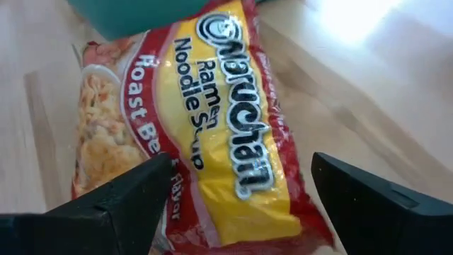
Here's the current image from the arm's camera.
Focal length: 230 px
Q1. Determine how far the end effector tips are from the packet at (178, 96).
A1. 4.6 centimetres.

